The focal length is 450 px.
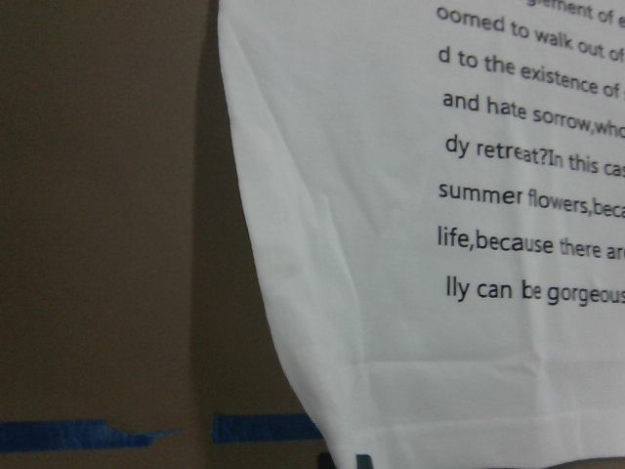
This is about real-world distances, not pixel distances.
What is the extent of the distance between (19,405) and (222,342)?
0.232 ft

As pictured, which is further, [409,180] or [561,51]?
[561,51]

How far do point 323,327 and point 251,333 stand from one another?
0.029 meters

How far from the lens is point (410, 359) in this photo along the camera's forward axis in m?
0.196

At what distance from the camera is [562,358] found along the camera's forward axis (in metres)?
0.216

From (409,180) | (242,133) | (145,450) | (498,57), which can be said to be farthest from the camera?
(498,57)

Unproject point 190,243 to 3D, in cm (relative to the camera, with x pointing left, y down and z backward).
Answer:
(4.8, 0.3, -17.7)

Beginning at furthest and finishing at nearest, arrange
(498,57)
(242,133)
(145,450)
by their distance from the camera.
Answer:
(498,57), (242,133), (145,450)

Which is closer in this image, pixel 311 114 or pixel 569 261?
pixel 311 114

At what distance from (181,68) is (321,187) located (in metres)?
0.075

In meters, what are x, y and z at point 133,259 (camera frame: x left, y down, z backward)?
(0.067, 0.008, -0.170)

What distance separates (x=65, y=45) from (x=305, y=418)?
0.565 feet

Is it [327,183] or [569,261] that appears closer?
[327,183]

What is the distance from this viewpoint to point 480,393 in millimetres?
203

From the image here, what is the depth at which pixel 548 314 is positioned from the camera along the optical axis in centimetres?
21.8

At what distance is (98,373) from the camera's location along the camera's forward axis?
0.162m

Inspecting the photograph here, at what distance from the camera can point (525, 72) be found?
234mm

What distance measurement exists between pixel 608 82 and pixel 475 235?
4.96 inches

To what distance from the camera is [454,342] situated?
203mm

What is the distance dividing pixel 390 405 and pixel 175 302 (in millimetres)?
98

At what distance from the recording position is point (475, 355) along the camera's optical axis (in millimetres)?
205

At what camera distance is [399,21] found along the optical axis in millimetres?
216

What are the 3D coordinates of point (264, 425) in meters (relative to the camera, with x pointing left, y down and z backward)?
(0.019, 0.073, -0.176)
